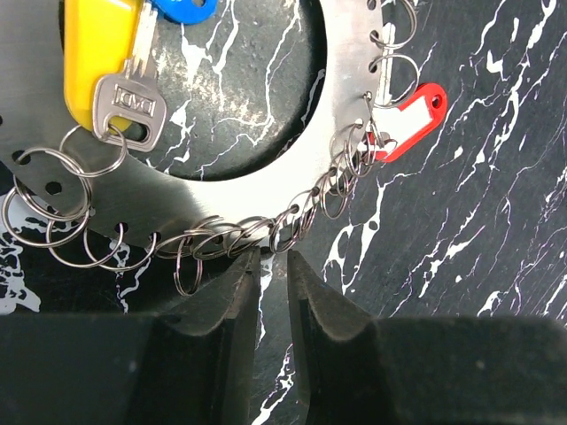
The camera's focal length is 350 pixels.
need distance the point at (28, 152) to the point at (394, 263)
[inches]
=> 6.9
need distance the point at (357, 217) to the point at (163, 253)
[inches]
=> 3.7
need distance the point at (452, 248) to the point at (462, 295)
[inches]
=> 1.8
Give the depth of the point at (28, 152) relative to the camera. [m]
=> 0.097
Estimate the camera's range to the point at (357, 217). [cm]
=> 17.2
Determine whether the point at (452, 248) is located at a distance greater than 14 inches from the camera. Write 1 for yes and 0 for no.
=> 0
